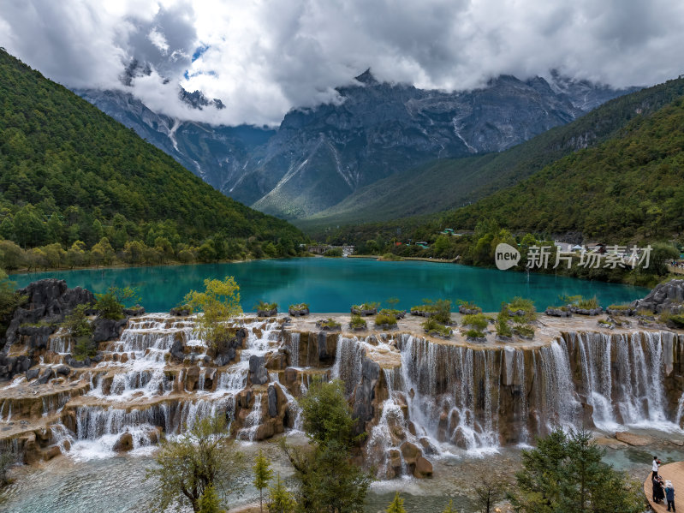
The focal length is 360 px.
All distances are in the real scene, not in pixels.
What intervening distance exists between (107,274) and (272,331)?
59.4m

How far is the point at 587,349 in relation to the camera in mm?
24583

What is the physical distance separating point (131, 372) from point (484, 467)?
73.1ft

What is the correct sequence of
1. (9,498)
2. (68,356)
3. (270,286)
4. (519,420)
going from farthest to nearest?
(270,286) → (68,356) → (519,420) → (9,498)

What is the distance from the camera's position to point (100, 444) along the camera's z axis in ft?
65.7

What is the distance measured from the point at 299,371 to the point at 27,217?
78614 mm

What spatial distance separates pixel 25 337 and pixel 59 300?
3750 millimetres

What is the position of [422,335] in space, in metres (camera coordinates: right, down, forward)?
(5.71, 5.60, 25.43)

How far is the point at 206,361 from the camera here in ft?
83.0

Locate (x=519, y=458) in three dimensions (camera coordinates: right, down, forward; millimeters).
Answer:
(9221, 10529, 18652)

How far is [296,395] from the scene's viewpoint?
23.3 m

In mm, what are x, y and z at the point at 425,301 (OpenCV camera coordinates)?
(8381, 4477, 35830)

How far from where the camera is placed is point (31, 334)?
89.0 feet

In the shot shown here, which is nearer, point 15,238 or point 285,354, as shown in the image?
point 285,354

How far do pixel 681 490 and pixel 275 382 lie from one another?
2032 centimetres

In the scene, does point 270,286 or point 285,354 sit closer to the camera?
point 285,354

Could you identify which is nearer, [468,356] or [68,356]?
[468,356]

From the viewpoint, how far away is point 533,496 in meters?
12.3

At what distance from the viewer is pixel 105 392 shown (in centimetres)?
2310

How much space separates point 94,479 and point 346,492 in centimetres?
1315

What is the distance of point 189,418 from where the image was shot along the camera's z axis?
21.5 meters

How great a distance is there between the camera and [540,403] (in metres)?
21.5

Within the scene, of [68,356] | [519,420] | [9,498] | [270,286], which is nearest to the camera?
[9,498]
